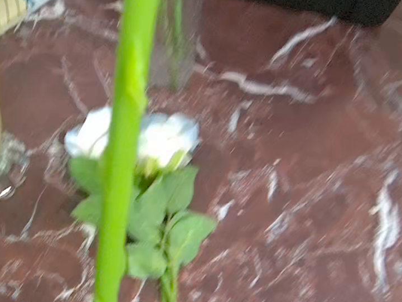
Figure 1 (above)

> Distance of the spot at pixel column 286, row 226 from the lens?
42.2 cm from the camera.
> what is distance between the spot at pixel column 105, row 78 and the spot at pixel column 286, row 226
Best guess: 27.6 cm.
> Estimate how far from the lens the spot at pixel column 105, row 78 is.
Roughly 49.4 cm.
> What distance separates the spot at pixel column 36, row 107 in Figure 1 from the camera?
45.3 cm.
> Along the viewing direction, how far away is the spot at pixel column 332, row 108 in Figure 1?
I'd estimate 51.4 cm.
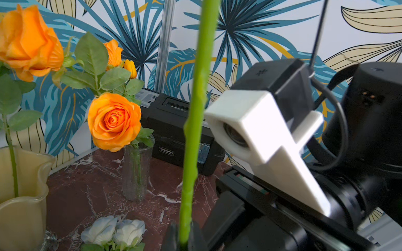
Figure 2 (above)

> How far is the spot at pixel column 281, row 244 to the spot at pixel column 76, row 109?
Roughly 63.2 cm in a straight line.
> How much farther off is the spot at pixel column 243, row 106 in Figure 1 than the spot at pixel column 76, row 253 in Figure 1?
The spot at pixel column 243, row 106 in Figure 1 sits 13.3 cm further back.
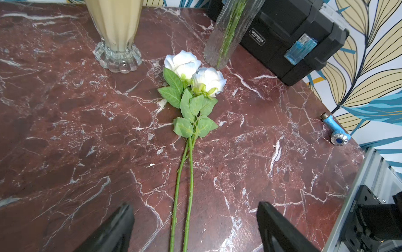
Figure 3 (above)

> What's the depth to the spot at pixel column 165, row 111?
The depth is 31.8 cm.
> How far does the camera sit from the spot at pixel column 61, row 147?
Roughly 22.2 cm.
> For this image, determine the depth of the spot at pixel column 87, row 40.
The depth is 31.7 cm.
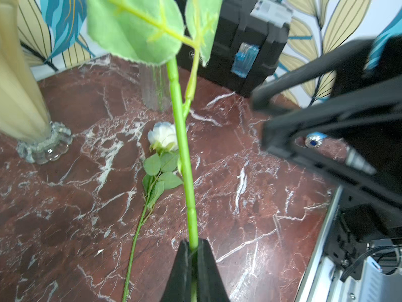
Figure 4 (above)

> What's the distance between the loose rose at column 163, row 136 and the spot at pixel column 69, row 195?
Around 20.2 cm.
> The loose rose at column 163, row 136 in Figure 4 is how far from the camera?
Roughly 34.0 cm from the viewpoint.
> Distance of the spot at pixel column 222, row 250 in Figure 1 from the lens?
The depth is 39.6 cm.
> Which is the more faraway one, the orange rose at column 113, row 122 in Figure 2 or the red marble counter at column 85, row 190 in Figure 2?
The red marble counter is further away.
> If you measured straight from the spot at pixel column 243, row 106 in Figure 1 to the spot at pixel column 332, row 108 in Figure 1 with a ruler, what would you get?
They're about 10.1 cm apart.
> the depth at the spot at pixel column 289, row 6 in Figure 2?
Somewhere near 55.8 cm.
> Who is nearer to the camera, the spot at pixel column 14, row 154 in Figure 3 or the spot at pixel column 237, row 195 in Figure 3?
It looks like the spot at pixel column 14, row 154 in Figure 3 is nearer.
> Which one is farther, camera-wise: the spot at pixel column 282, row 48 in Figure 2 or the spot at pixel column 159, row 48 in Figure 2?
The spot at pixel column 159, row 48 in Figure 2 sits farther back.
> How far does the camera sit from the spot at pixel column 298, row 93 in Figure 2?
The depth is 8.4 cm.
